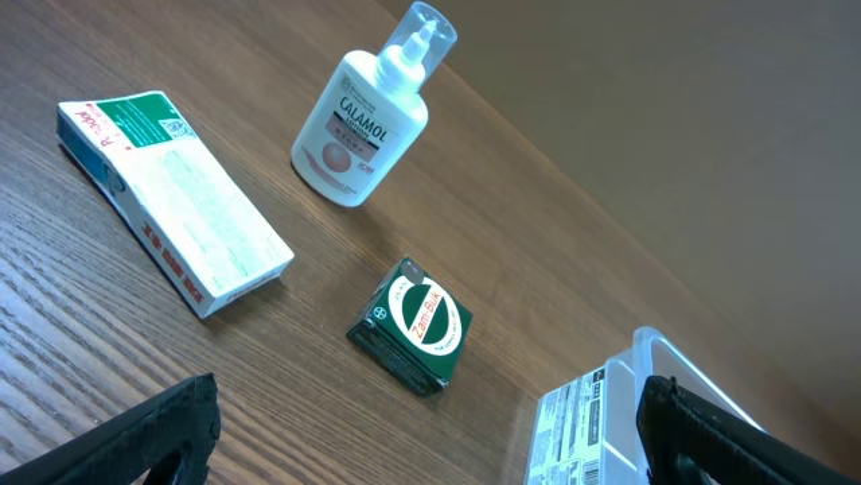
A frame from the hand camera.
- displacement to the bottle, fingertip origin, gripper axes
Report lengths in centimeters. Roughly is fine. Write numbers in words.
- Left: four centimetres, up: two centimetres, forward: nineteen centimetres.
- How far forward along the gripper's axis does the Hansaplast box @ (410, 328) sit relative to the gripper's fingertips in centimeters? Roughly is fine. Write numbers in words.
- Fourteen centimetres.
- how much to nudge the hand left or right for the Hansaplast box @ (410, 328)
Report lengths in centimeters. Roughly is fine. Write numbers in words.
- Left: one centimetre.
